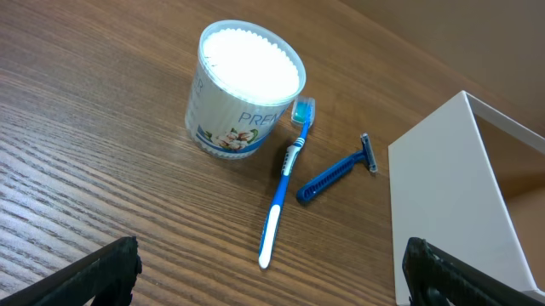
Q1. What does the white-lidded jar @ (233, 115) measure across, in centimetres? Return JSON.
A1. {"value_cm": 7}

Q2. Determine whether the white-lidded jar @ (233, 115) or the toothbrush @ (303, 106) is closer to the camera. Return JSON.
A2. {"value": "white-lidded jar"}

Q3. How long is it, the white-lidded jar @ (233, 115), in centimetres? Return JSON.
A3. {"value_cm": 11}

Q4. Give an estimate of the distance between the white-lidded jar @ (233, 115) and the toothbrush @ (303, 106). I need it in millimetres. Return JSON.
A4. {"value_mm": 131}

